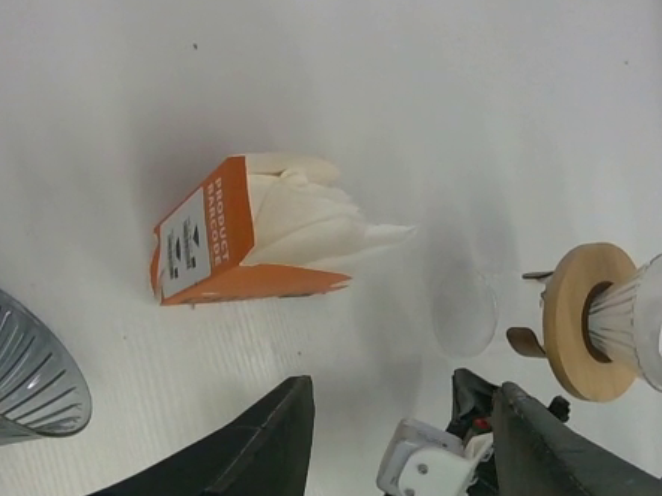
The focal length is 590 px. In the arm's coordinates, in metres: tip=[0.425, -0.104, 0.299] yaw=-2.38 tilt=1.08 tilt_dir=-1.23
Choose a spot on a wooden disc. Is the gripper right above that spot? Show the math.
Wooden disc: pixel (589, 268)
Spot straight below the gripper: (140, 374)
Offset right in the picture ≈ 0.273 m
Offset up in the picture ≈ 0.075 m
Picture right, in the arm's axes = (cos(yaw), sin(yaw)) = (cos(-2.38), sin(-2.38)) = (-0.724, -0.690)
Picture up, in the arm's axes = (-sin(yaw), cos(yaw)) = (0.690, -0.724)
Move = offset right × picture right + offset up × picture up = 0.273 × (-0.724, -0.690) + 0.075 × (0.690, -0.724) = (-0.146, -0.243) m
Goal = tip + move = (0.425, -0.104) + (-0.146, -0.243) = (0.279, -0.347) m
Distance to move = √((-0.146)² + (-0.243)²) = 0.283 m
Lined up (within 0.02 m)? 0.283 ≥ 0.02, so no
